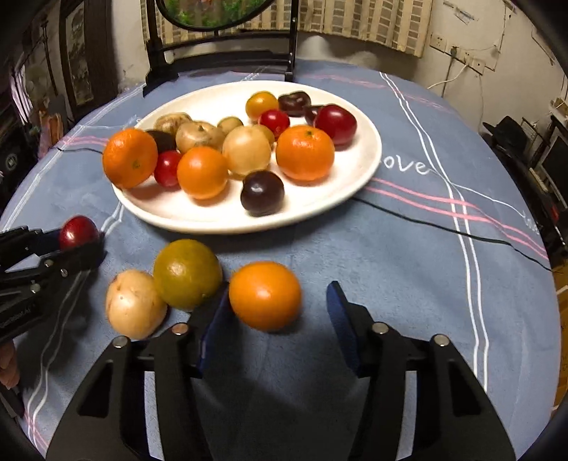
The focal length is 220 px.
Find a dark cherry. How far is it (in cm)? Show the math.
Position in the image: (263, 188)
Edge pixels: (241, 193), (284, 193)
Span in pixels = 284 - 241 = 43 px
Physical span ≈ 2.7 cm
Distance = focal length * physical span / span in pixels = 220 * 2.7 / 43 = 13.8 cm
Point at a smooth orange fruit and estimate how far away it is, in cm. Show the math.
Position in the image: (265, 292)
Edge pixels: (229, 296), (301, 296)
Span in pixels = 301 - 229 = 72 px
Physical span ≈ 3.4 cm
Distance = focal length * physical span / span in pixels = 220 * 3.4 / 72 = 10.4 cm
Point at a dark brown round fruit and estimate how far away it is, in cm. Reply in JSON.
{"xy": [164, 139], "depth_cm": 15.4}
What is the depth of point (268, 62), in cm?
36.8
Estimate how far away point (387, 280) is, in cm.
12.5
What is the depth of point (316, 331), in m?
0.11
